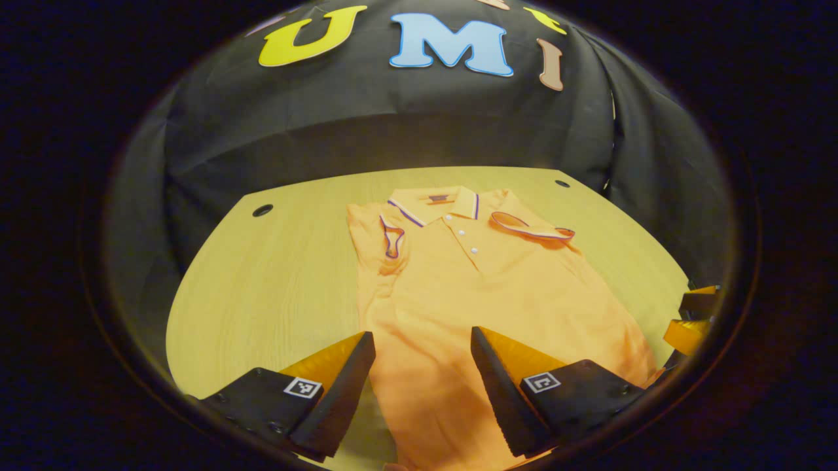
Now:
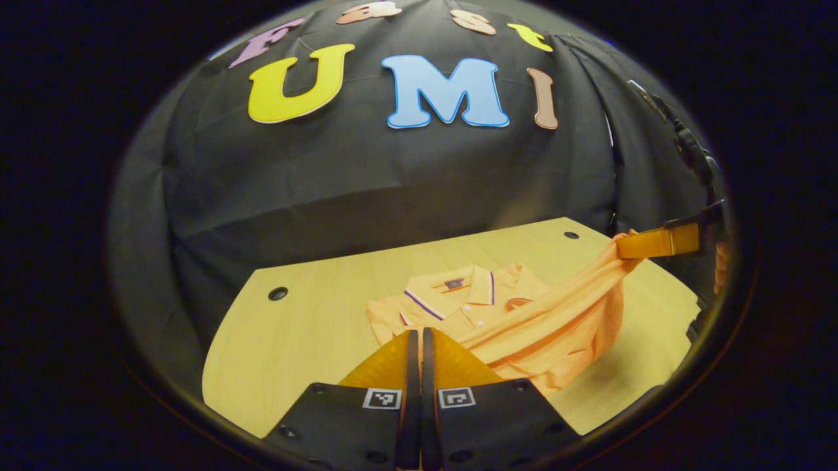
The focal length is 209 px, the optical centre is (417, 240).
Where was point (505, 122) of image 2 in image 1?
[509, 73]
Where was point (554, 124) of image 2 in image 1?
[559, 86]
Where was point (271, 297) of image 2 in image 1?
[255, 214]
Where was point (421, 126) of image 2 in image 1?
[423, 67]
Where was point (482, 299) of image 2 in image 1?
[464, 212]
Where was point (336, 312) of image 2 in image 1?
[317, 221]
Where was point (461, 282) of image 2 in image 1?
[445, 198]
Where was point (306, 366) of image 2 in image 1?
[276, 271]
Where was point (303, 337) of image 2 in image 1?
[279, 244]
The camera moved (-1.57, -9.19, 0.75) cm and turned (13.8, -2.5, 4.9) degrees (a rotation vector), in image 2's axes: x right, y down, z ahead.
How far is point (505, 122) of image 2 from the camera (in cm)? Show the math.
Match in image 1: (509, 73)
Lens distortion: too large to triangulate
Estimated depth ≈ 52.4 cm
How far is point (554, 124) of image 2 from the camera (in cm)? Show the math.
Match in image 1: (559, 86)
Lens distortion: too large to triangulate
Estimated depth ≈ 51.9 cm
